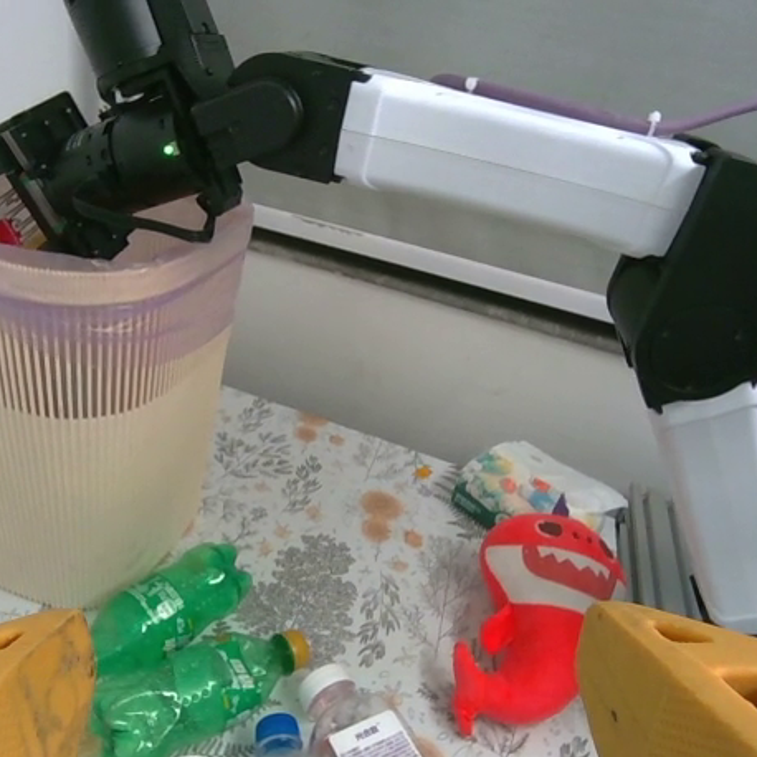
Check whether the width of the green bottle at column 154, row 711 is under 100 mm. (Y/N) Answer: Y
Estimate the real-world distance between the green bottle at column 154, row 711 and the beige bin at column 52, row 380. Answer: ~217 mm
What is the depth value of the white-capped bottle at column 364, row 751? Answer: The white-capped bottle at column 364, row 751 sits about 419 mm away.
